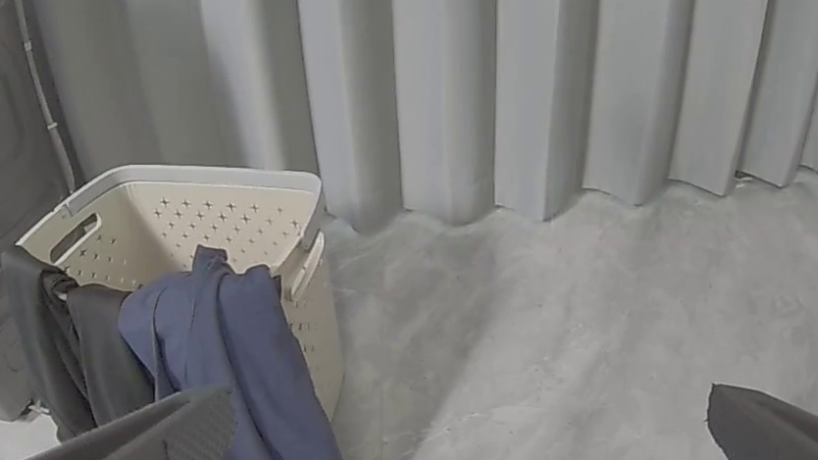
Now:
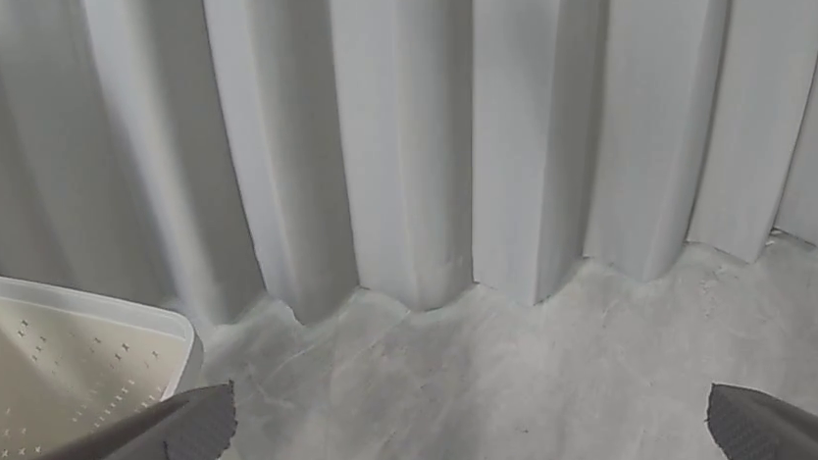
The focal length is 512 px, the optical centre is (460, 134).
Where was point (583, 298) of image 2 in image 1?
[583, 219]
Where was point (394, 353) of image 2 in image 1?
[434, 255]
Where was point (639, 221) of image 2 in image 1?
[627, 155]
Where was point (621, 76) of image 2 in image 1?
[610, 38]
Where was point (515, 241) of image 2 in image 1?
[529, 167]
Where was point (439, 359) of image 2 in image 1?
[470, 259]
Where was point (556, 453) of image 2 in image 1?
[563, 319]
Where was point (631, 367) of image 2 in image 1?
[621, 265]
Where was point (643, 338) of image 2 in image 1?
[632, 247]
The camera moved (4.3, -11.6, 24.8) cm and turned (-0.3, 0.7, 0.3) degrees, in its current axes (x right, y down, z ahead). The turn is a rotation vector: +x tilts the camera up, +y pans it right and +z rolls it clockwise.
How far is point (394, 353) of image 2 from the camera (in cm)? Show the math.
In image 1: (434, 255)
Lens distortion: too large to triangulate
Estimated depth ~ 81.3 cm
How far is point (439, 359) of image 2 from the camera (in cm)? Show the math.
In image 1: (470, 259)
Lens distortion: too large to triangulate
Estimated depth ~ 80.3 cm
